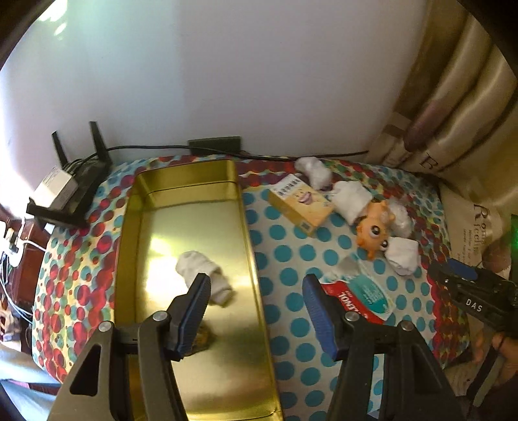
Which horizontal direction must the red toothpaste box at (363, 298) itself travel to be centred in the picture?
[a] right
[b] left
b
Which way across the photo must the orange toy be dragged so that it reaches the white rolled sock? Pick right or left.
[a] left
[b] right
a
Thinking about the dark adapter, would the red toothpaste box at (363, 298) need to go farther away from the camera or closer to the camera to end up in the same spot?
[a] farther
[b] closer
a
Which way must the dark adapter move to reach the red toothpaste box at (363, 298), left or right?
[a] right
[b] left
a
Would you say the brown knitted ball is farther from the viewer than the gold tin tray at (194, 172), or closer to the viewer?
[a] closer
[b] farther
a
